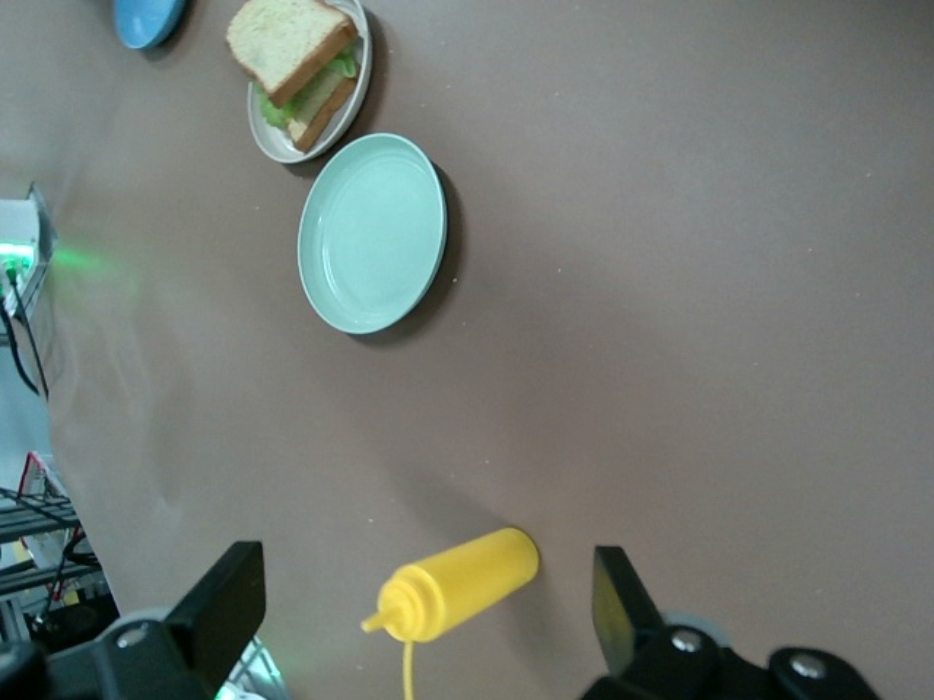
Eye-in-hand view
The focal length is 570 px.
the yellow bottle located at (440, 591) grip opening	4.7 centimeters.
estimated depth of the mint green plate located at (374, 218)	58.1 centimeters.
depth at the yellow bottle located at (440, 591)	35.8 centimeters.
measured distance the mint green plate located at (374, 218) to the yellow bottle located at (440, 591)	37.4 centimeters.
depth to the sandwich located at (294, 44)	58.0 centimeters.
